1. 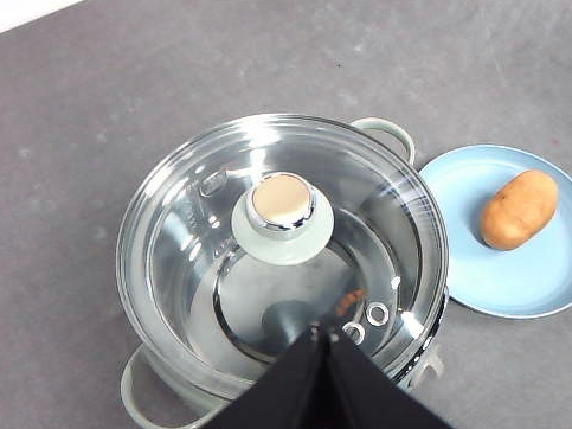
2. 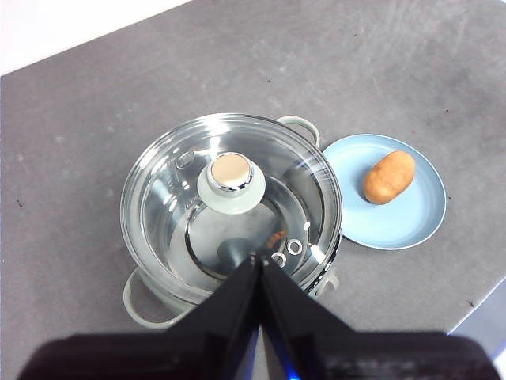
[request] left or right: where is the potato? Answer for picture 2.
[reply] right
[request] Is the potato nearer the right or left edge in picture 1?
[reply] right
